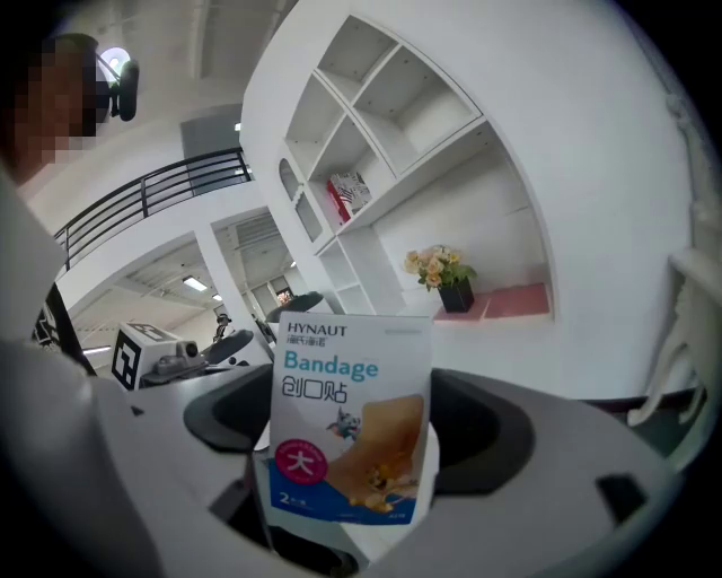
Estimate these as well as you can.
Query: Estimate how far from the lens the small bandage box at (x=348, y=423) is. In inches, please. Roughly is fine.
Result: The small bandage box at (x=348, y=423) sits about 3 inches away.
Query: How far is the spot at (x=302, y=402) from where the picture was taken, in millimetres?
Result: Roughly 82 millimetres.
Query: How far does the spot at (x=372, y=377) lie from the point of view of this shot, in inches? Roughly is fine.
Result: About 3 inches.
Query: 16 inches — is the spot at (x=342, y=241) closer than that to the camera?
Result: No
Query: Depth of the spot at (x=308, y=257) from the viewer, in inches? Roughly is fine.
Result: Looks like 66 inches.
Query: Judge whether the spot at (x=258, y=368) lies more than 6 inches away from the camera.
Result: No
